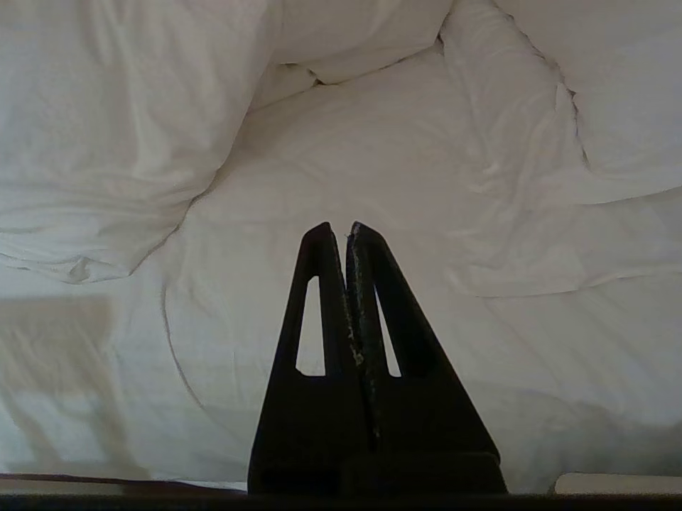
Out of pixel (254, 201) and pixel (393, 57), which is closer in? pixel (254, 201)
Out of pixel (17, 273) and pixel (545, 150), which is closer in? pixel (17, 273)
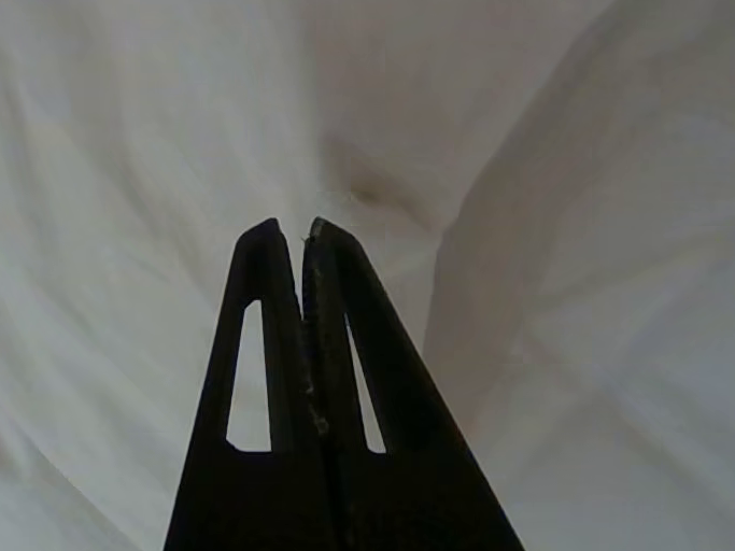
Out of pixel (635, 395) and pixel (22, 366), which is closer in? pixel (22, 366)
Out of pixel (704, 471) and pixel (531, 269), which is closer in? pixel (704, 471)
